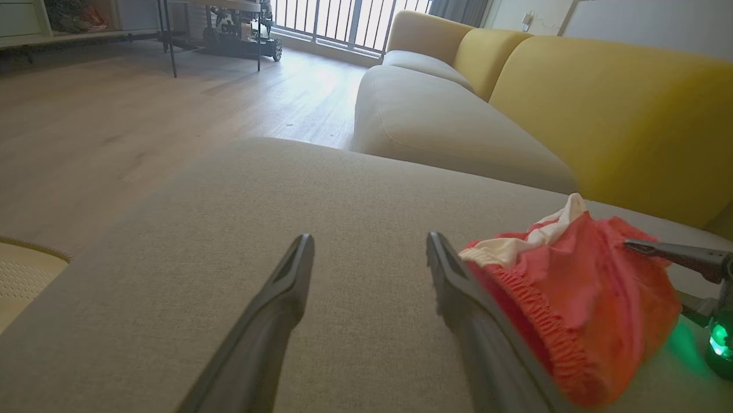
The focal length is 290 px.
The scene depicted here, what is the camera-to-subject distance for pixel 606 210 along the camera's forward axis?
1.515 feet

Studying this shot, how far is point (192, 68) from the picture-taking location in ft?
6.059

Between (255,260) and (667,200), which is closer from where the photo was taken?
(255,260)

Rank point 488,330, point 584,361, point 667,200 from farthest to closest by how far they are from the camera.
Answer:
point 667,200 > point 584,361 > point 488,330

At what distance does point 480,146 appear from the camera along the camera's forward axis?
0.692m

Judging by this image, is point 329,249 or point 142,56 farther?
point 142,56

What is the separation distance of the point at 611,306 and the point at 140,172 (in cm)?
117.8

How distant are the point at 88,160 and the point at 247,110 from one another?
0.710 m

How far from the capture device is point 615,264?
250 millimetres

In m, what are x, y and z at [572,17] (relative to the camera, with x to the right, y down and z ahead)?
(1.096, -1.004, 1.437)

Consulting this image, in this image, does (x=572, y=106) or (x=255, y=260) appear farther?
(x=572, y=106)

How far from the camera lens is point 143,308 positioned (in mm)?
197

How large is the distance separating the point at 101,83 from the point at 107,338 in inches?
72.22

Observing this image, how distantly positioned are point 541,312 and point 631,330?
10.2 cm

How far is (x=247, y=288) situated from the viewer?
0.721 feet

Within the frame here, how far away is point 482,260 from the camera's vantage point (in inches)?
7.21

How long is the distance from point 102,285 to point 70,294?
0.022m

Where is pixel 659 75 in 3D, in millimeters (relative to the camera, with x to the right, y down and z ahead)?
(676, -301, 612)

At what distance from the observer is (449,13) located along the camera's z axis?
9.381 ft

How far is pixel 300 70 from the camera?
2.373 meters

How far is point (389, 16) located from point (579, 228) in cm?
341.6

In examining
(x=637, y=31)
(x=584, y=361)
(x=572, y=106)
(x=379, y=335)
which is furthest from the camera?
(x=637, y=31)

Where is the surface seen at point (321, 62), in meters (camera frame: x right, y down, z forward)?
(-0.446, -1.434, 2.794)
